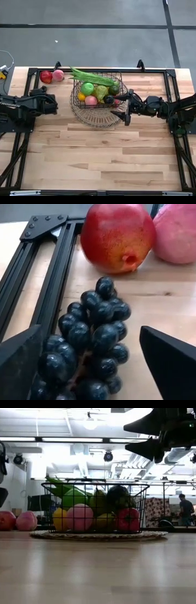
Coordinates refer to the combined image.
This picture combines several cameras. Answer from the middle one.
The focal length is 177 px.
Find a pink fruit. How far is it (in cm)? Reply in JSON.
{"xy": [189, 231], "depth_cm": 17.1}
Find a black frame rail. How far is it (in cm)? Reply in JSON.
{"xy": [52, 284], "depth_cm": 20.3}
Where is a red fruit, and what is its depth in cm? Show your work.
Location: (117, 236)
Edge pixels: (80, 239), (155, 239)
Span in pixels = 155 − 80 = 75 px
Physical span ≈ 7.9 cm
Distance = focal length × physical span ÷ span in pixels = 177 × 7.9 ÷ 75 = 18.6 cm
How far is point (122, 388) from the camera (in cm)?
14.6
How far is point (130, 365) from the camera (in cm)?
15.6
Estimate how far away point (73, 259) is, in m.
0.24
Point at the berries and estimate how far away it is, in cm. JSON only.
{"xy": [53, 364], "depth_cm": 11.5}
